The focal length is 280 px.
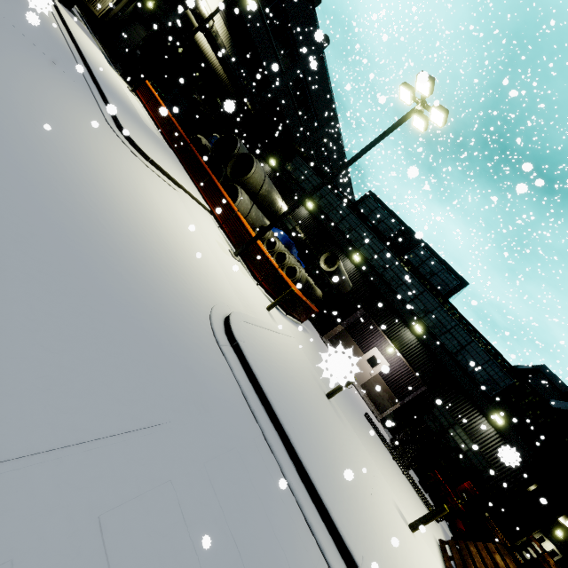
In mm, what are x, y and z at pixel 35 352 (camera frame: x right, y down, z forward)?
(-2330, 646, 2668)

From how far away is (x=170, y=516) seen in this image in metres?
2.73

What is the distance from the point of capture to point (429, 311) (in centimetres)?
1788

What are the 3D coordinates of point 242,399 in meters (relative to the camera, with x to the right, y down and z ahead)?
(-0.78, 2.18, 5.34)

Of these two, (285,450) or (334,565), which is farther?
(285,450)

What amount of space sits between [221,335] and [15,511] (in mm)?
4343

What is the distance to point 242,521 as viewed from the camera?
3432mm

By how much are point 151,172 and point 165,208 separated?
2.43 meters

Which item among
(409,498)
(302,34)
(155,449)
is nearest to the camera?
(155,449)

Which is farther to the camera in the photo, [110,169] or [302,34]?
[302,34]

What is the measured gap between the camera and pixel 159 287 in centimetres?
544

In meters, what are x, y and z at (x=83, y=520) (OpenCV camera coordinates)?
(-1.52, 1.79, 2.15)

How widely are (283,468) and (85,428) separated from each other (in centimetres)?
343

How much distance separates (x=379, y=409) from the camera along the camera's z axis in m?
19.0

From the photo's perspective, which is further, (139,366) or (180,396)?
(180,396)

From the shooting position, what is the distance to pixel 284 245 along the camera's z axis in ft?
57.9

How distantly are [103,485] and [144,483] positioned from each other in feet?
1.38

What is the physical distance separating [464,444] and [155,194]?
758 inches

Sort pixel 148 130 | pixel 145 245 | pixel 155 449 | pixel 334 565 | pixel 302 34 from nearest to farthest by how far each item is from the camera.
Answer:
pixel 155 449 → pixel 334 565 → pixel 145 245 → pixel 148 130 → pixel 302 34

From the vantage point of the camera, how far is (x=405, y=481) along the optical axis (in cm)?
1222

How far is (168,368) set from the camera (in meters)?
4.11

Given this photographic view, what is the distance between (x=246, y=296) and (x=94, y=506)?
773 cm

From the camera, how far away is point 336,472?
6145mm
